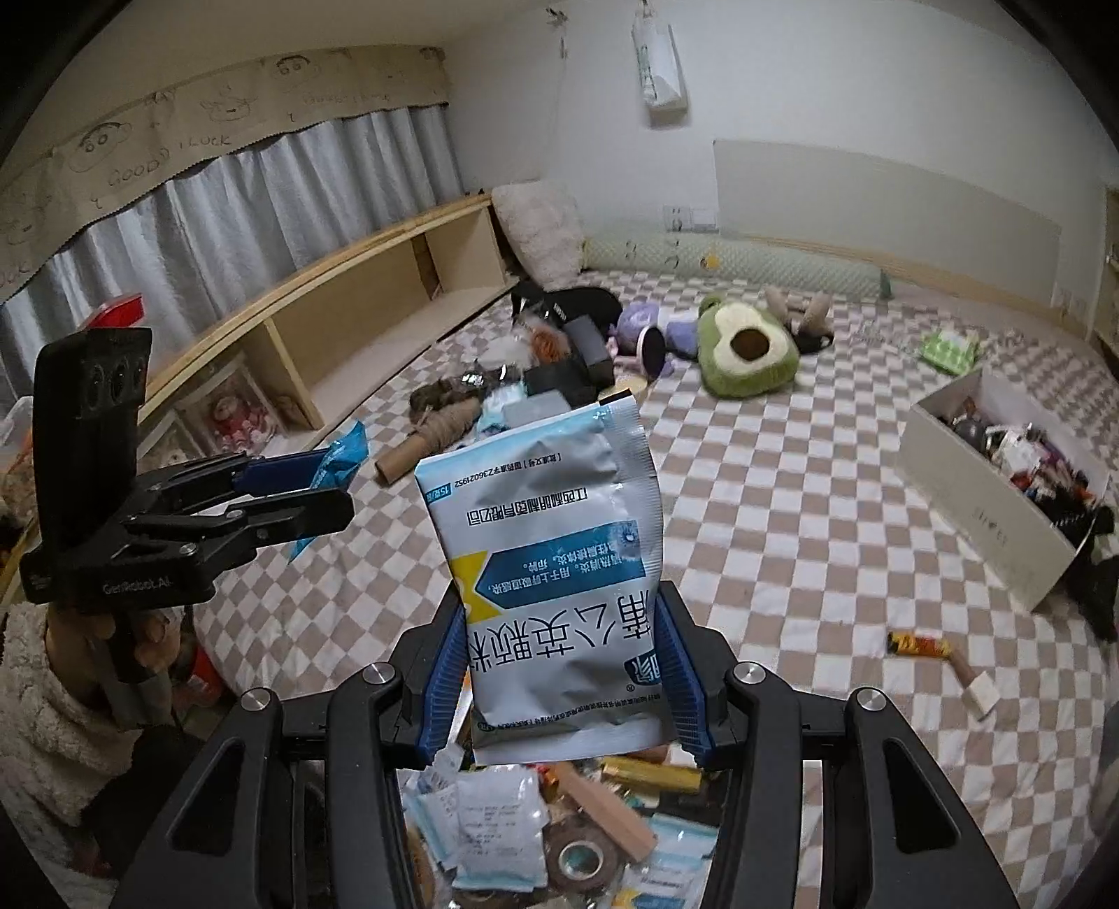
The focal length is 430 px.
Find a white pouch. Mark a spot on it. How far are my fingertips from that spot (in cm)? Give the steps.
Where the fingertips would meet: pixel (567, 599), depth ≈ 12.9 cm
White pouch: pixel (545, 516), depth ≈ 11.0 cm
Ahead = object depth - fingertip depth = 11.0 - 12.9 = -1.9 cm
Right of the fingertips ≈ -0.6 cm
Down from the fingertips ≈ -2.7 cm
Total distance = sqrt(ahead^2 + right^2 + down^2) = sqrt((-1.9)^2 + (-0.6)^2 + (-2.7)^2) = 3.4 cm
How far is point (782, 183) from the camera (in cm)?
88.8
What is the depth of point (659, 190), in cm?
107.5
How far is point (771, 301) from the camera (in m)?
0.754
